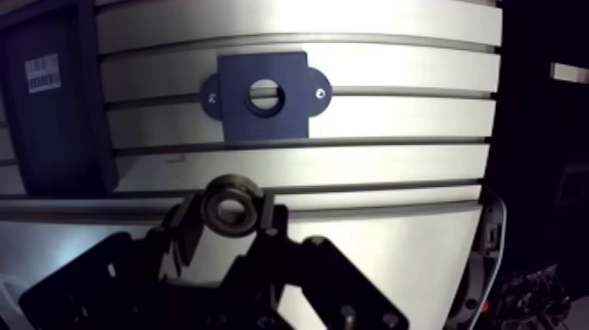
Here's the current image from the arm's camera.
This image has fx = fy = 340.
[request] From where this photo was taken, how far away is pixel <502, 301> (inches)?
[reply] Approx. 62.9 in
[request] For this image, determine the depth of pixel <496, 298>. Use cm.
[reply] Approx. 161.8 cm
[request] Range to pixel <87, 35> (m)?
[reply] Approx. 0.252 m
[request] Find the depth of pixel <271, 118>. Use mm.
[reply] Approx. 285 mm
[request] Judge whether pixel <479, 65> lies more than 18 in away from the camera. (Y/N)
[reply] N
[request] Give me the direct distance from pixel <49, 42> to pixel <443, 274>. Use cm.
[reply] Approx. 52.6 cm
